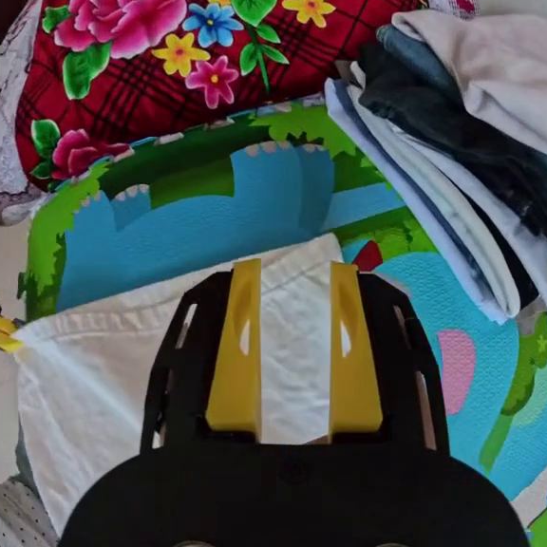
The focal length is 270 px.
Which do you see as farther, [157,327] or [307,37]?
[307,37]

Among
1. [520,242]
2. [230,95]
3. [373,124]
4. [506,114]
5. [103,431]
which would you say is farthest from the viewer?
[230,95]

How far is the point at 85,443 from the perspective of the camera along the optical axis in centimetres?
24.5

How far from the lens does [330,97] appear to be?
42.2 cm

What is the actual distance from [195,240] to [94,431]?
10.85 inches

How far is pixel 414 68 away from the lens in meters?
0.241

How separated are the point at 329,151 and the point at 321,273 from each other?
0.212 meters

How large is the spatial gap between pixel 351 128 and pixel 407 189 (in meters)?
0.153

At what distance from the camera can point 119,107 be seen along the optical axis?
340 mm

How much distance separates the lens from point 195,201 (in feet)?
1.204

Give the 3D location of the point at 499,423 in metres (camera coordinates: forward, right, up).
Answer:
(0.239, 0.293, -0.203)

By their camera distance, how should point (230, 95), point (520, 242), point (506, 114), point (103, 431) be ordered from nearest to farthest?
1. point (506, 114)
2. point (520, 242)
3. point (103, 431)
4. point (230, 95)

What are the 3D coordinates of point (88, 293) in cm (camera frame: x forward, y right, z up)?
(33.0, -26.2, -3.0)

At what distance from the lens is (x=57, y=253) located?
35.9cm

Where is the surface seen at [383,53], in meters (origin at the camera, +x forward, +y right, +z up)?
(0.269, 0.145, 0.301)

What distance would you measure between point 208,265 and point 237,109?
0.290 m

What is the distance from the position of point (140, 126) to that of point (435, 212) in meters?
0.473

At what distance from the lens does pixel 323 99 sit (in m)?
0.440

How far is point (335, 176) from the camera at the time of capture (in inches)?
14.54

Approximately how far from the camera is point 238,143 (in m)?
0.403

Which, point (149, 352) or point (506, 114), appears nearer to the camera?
point (506, 114)

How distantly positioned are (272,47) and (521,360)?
635 millimetres

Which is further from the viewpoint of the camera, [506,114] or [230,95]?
[230,95]
